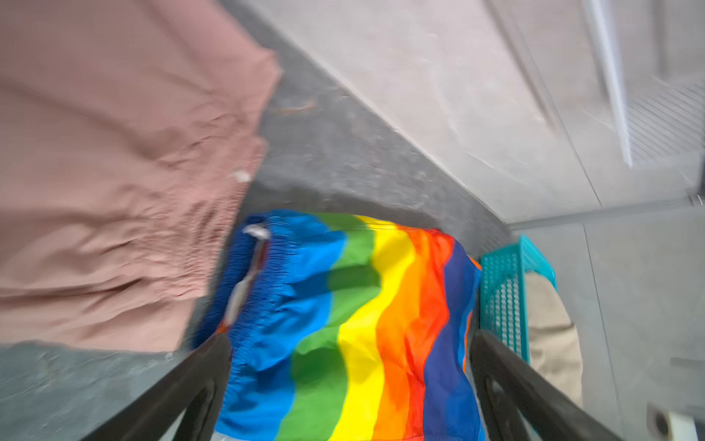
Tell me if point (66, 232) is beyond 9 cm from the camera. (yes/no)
yes
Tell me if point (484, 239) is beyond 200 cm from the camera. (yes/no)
no
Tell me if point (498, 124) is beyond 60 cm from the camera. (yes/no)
no
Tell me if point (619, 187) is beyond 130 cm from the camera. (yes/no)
no
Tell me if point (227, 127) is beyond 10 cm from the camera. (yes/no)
yes
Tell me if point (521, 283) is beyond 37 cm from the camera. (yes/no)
yes
